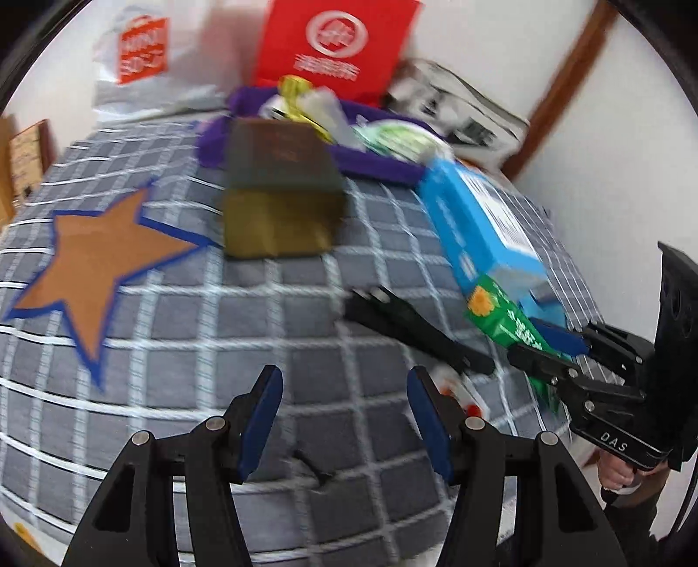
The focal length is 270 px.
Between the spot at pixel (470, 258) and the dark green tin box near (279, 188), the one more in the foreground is the dark green tin box near (279, 188).
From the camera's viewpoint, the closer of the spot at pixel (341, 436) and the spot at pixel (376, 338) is the spot at pixel (341, 436).
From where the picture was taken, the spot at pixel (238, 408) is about 82 millimeters away.
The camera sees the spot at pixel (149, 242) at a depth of 156 millimeters.
